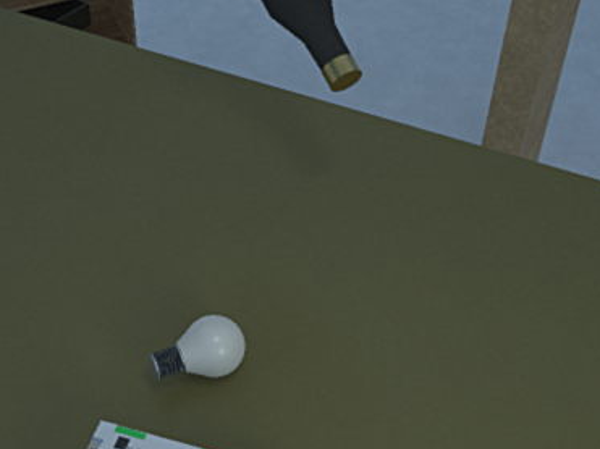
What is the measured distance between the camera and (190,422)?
2.773 ft

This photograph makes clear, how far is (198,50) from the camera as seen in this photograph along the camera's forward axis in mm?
2749

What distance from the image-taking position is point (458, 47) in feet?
9.143

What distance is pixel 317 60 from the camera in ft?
2.774

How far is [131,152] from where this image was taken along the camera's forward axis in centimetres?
111.0

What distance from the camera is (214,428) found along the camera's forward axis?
2.761ft

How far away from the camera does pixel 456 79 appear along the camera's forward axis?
8.772 ft

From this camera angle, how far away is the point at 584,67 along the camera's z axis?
2730 mm
